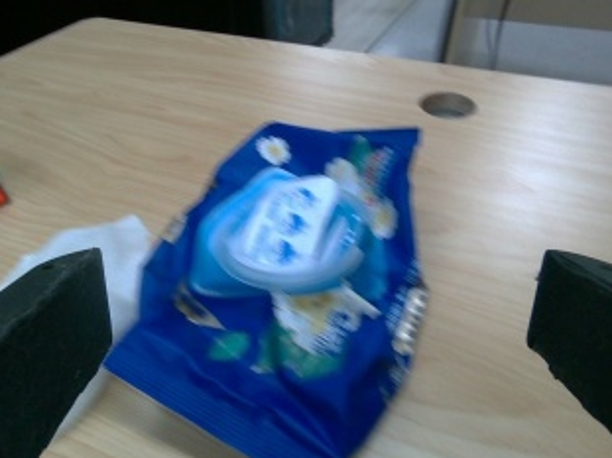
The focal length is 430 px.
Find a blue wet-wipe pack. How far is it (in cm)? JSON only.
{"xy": [266, 346], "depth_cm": 20.3}
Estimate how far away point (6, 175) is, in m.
0.36
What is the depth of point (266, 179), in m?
0.28
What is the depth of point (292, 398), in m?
0.18
